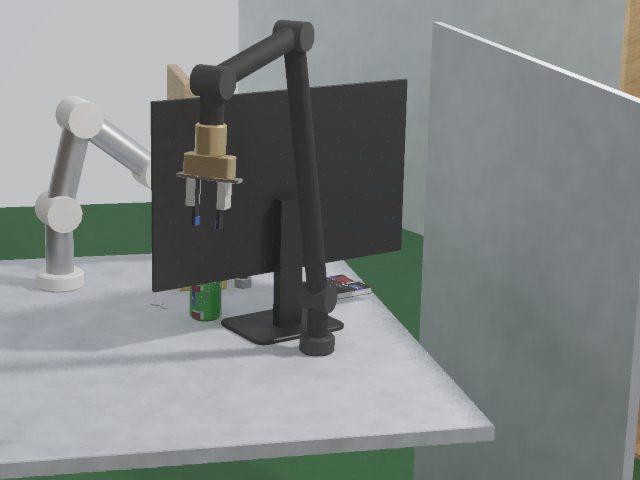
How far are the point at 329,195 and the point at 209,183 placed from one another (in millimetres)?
295

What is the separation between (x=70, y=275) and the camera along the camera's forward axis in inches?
126.95

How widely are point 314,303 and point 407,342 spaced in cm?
23.8

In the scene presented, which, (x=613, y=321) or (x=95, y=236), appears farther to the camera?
(x=95, y=236)

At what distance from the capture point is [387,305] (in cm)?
621.0

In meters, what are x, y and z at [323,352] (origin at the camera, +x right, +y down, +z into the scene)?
(0.007, 0.222, 2.849)

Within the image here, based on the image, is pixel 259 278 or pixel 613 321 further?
pixel 259 278

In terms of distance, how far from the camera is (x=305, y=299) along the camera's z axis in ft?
9.305

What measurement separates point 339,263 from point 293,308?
51.4 cm

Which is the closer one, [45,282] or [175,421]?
[175,421]

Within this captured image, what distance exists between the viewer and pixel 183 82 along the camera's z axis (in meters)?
4.802

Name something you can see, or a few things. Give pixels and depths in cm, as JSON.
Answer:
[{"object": "jar", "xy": [205, 301], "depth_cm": 302.8}]

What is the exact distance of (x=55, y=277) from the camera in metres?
3.208

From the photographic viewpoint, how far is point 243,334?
294.6cm

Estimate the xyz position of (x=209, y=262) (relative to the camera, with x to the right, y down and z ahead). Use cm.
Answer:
(-22.0, 4.5, 288.0)

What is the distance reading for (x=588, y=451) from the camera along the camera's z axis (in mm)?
2755

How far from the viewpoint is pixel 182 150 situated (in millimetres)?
2785

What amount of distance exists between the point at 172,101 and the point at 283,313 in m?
0.519
